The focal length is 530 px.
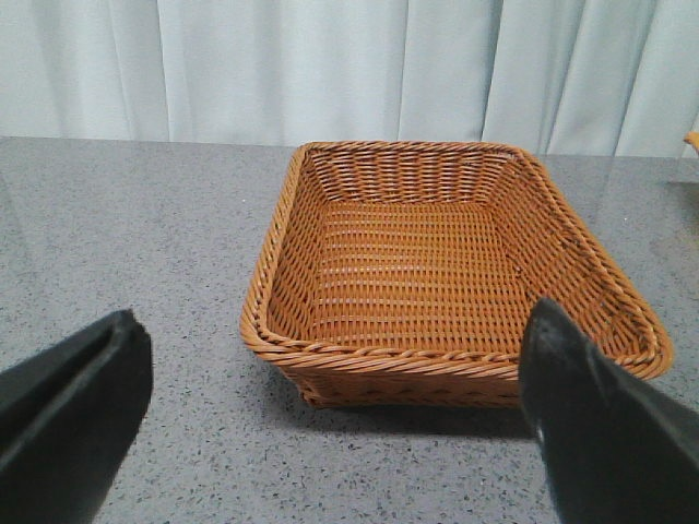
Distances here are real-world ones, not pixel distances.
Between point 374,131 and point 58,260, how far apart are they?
0.428m

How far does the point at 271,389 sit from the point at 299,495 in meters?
0.078

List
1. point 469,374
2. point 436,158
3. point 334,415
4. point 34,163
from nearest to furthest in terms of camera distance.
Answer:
1. point 469,374
2. point 334,415
3. point 436,158
4. point 34,163

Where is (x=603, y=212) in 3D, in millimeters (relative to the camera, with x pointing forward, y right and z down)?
(590, 277, -28)

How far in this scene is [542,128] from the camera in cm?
73.3

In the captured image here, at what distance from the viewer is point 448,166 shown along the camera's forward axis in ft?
1.844

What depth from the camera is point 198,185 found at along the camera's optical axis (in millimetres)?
620

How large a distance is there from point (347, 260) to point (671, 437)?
40.3 centimetres

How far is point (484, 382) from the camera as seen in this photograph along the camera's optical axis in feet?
0.947

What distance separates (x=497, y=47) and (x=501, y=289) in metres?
0.372

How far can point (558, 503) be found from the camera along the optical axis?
8.8cm

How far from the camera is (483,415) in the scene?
1.085 feet

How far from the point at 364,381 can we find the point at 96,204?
40.3 centimetres

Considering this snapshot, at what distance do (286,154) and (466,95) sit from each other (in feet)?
0.823

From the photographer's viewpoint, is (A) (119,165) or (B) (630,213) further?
(A) (119,165)

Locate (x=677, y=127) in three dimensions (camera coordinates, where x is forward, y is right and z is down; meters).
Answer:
(0.730, 0.442, -0.150)

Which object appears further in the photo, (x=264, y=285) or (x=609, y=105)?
(x=609, y=105)

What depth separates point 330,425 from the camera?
32.1cm

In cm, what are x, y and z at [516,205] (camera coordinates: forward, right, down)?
(50.2, 15.5, -3.0)

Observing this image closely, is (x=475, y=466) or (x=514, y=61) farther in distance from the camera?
(x=514, y=61)

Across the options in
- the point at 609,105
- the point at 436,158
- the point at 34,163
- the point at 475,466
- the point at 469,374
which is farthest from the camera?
the point at 609,105

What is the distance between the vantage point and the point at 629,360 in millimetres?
283

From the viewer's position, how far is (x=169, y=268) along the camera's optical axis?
46.5 centimetres
